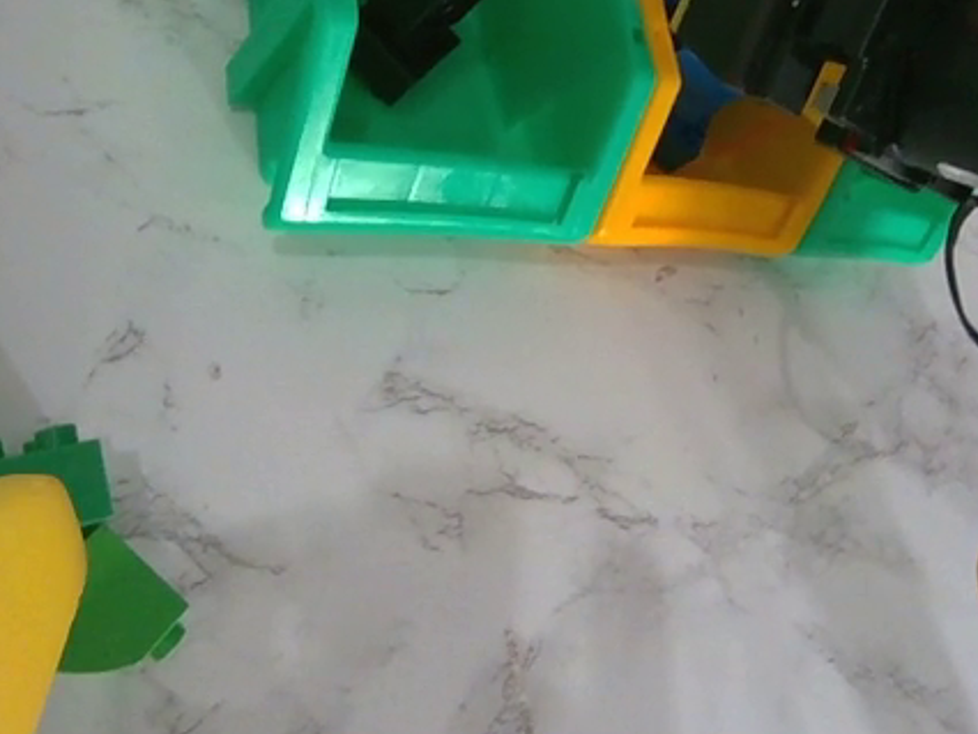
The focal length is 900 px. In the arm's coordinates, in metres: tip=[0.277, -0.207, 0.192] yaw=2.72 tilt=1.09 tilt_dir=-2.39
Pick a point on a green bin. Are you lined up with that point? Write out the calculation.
Green bin: pixel (553, 56)
Where the gripper would land, going straight down: (135, 596)
Offset right in the image ≈ 0.109 m
Offset up in the image ≈ 0.194 m
Image right, in the arm's axes = (cos(yaw), sin(yaw)) = (cos(2.72), sin(2.72)) = (-0.912, 0.409)
Image up, in the arm's axes = (-sin(yaw), cos(yaw)) = (-0.409, -0.912)
Move = offset right × image right + offset up × image up = 0.109 × (-0.912, 0.409) + 0.194 × (-0.409, -0.912) = (-0.179, -0.132) m
Goal = tip + move = (0.277, -0.207) + (-0.179, -0.132) = (0.098, -0.339) m
Distance to move = √((-0.179)² + (-0.132)²) = 0.222 m
Lined up (within 0.02 m)? 0.222 ≥ 0.02, so no
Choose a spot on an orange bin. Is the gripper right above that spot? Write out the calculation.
Orange bin: pixel (746, 196)
Where the gripper would land, going straight down: (135, 596)
Offset right in the image ≈ 0.202 m
Offset up in the image ≈ 0.163 m
Image right, in the arm's axes = (cos(yaw), sin(yaw)) = (cos(2.72), sin(2.72)) = (-0.912, 0.409)
Image up, in the arm's axes = (-sin(yaw), cos(yaw)) = (-0.409, -0.912)
Move = offset right × image right + offset up × image up = 0.202 × (-0.912, 0.409) + 0.163 × (-0.409, -0.912) = (-0.251, -0.066) m
Goal = tip + move = (0.277, -0.207) + (-0.251, -0.066) = (0.026, -0.273) m
Distance to move = √((-0.251)² + (-0.066)²) = 0.260 m
Lined up (within 0.02 m)? 0.260 ≥ 0.02, so no
